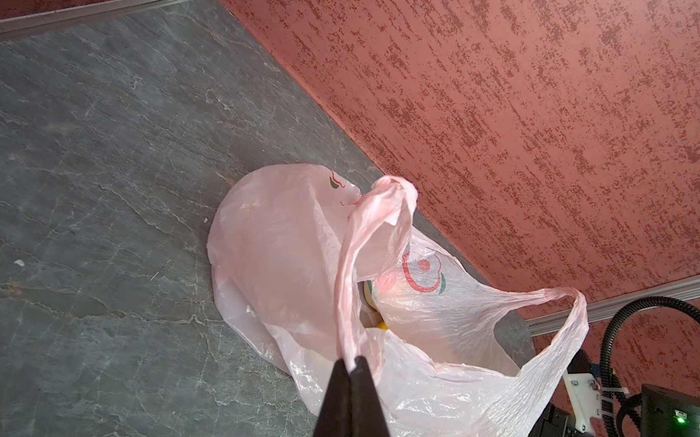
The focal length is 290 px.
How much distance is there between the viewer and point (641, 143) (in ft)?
1.75

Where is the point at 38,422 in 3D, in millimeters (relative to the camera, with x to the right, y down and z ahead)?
(-206, 126, 197)

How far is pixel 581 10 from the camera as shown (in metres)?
0.43

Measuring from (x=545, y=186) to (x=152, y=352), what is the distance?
2.389ft

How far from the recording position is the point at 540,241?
730mm

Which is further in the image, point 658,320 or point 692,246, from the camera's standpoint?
point 658,320

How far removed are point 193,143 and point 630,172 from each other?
78.3 centimetres

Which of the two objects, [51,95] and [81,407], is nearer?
[81,407]

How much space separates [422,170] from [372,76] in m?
0.23

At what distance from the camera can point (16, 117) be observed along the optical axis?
25.4 cm

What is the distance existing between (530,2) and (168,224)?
0.59 m

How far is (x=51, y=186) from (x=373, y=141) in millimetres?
534

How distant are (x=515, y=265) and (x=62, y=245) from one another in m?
0.89

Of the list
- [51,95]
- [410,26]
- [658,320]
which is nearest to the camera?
[51,95]

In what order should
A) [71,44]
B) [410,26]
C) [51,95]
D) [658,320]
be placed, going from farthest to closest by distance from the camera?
[658,320] > [410,26] > [71,44] > [51,95]

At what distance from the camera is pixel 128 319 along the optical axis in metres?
0.25

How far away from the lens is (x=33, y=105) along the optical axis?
26.6cm

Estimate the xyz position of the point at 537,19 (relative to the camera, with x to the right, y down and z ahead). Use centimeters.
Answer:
(30.0, -29.9, 45.5)

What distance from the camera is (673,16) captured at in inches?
16.38

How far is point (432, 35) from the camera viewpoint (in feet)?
1.65

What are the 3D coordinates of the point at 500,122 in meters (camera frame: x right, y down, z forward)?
(0.298, -0.178, 0.570)

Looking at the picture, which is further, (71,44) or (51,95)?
(71,44)

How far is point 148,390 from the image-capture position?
24.1 centimetres
